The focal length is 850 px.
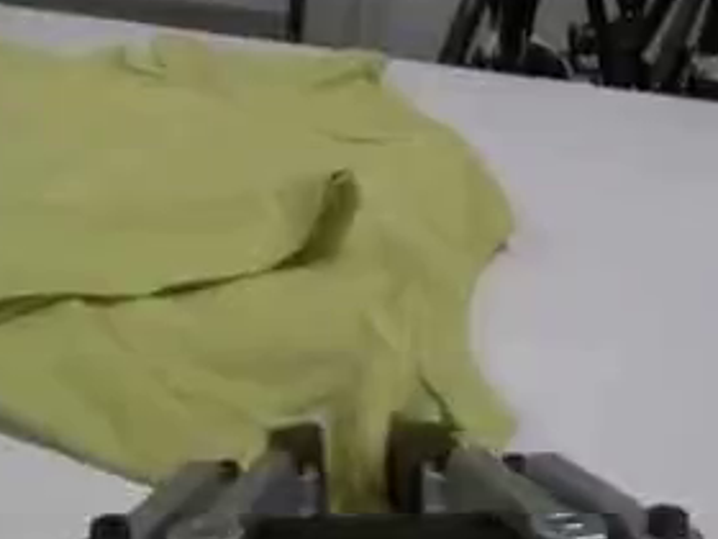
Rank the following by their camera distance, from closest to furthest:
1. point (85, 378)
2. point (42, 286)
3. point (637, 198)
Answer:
point (85, 378)
point (42, 286)
point (637, 198)

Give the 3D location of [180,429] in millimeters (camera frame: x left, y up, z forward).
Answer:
(51, -45, 240)

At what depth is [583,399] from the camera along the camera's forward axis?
275mm

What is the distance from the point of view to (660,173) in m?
0.44

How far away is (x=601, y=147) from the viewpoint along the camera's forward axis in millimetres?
470

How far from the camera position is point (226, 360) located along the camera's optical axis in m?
0.27

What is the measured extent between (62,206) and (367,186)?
134 mm

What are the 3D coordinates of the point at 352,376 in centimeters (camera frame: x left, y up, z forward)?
(0.2, -3.3, 26.5)

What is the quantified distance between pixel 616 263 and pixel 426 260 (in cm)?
8.4

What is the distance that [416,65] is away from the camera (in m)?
0.57

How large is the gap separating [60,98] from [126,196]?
0.12 m

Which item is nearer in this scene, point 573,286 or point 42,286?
point 42,286

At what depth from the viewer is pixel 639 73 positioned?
1.10 metres

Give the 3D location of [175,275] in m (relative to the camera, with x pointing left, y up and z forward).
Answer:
(0.066, -0.002, 0.305)

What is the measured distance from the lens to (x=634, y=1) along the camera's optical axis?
1076 mm

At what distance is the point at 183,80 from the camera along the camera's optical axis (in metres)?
0.50

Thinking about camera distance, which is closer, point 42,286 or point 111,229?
point 42,286

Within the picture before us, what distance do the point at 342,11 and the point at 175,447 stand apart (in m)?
1.16

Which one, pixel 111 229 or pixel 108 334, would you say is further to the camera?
pixel 111 229

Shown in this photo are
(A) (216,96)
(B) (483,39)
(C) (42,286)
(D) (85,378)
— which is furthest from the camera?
(B) (483,39)

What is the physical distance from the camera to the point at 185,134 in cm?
42.7

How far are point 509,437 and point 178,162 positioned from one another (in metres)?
0.22

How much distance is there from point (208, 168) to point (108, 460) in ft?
0.64
